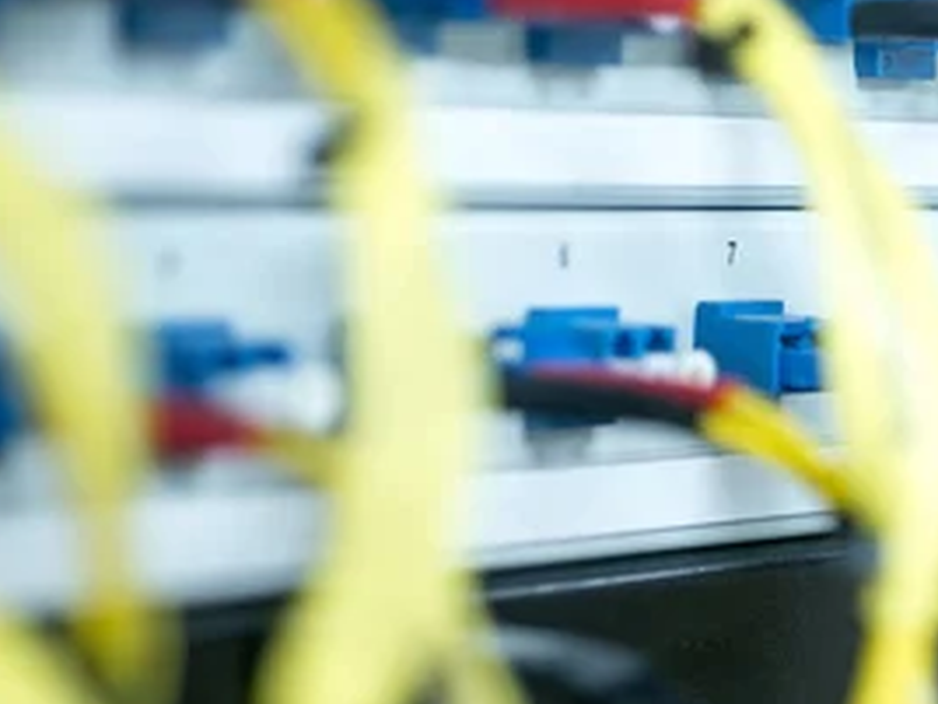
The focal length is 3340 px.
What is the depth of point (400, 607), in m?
0.387
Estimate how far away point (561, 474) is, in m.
0.514
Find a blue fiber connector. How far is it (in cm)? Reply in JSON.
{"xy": [579, 337], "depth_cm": 49.6}
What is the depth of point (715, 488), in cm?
53.7
